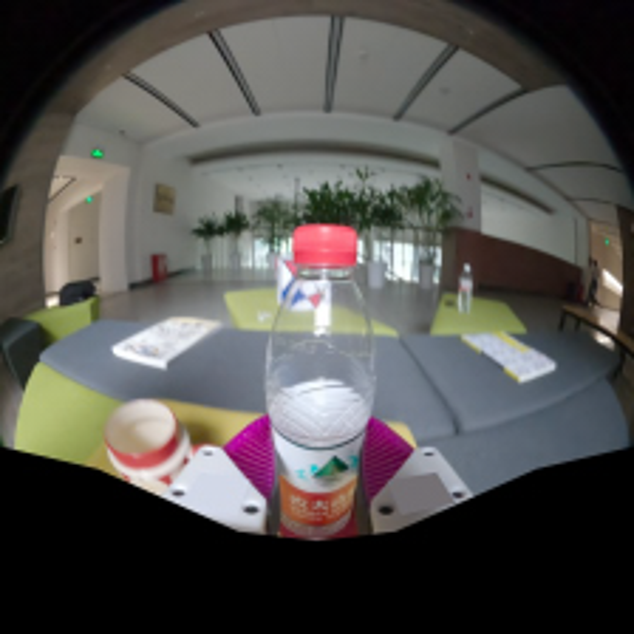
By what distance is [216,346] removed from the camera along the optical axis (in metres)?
0.655

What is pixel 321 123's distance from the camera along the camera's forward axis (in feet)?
11.305

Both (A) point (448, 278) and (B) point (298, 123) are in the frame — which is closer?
(B) point (298, 123)

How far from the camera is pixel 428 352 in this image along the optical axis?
650 millimetres

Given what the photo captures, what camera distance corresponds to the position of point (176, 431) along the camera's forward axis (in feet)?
0.550

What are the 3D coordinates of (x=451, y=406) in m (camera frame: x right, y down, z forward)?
(0.262, 0.176, 0.410)

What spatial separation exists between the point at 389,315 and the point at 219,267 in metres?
5.536

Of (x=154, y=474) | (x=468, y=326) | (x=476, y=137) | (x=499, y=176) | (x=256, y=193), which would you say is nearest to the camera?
(x=154, y=474)

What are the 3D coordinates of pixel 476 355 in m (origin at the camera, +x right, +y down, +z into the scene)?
(0.474, 0.116, 0.619)

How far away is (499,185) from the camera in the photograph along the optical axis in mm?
4638

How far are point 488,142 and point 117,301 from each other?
7106mm

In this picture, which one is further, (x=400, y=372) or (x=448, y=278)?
(x=448, y=278)

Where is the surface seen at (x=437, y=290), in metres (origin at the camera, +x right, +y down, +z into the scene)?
(2.179, -0.475, 4.122)

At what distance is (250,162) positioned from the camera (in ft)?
16.717

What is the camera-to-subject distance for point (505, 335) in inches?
28.88

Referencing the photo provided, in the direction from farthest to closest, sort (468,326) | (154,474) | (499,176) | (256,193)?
(256,193) → (499,176) → (468,326) → (154,474)

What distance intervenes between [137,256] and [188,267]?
2.040 meters

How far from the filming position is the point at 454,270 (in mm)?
4011

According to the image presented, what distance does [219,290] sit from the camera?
3.659 metres

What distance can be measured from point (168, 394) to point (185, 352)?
8.18 inches

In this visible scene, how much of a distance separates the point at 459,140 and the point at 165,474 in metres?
5.476

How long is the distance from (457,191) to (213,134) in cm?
469.8

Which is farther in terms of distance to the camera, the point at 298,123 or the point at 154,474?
the point at 298,123
